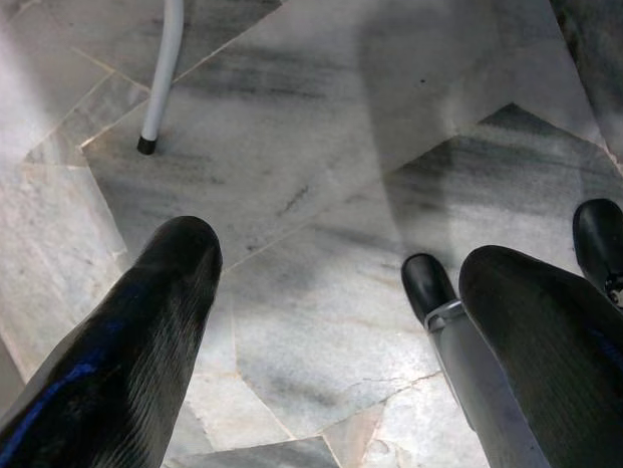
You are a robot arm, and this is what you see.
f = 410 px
Seen from the camera, the spot at pixel 12,356 lies at a depth of 30.2 inches.
Seen from the camera, the spot at pixel 74,229 lies at a depth of 28.6 inches.
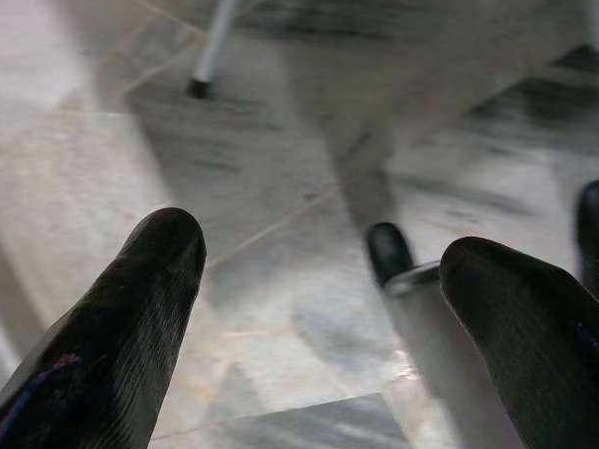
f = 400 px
Seen from the camera, the spot at pixel 279,284 lies at a depth of 25.7 inches.
Seen from the camera, the spot at pixel 318,388 lies at a depth of 26.0 inches.
